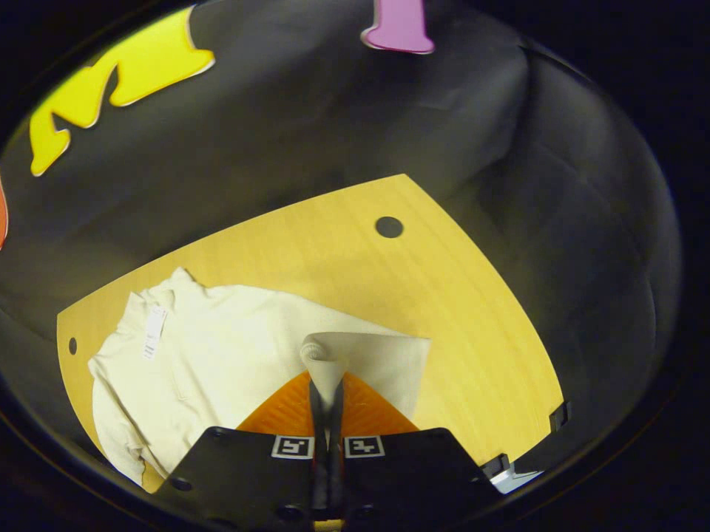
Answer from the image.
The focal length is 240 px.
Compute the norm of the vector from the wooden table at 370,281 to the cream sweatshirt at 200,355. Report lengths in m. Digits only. 0.309
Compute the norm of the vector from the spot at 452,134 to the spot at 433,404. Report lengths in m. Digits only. 0.634
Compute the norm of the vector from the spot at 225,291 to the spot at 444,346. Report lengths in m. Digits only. 0.365
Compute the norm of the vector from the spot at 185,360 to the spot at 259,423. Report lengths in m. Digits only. 0.325
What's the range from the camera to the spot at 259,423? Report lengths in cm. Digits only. 7.4
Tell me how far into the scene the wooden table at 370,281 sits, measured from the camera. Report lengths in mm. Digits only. 384
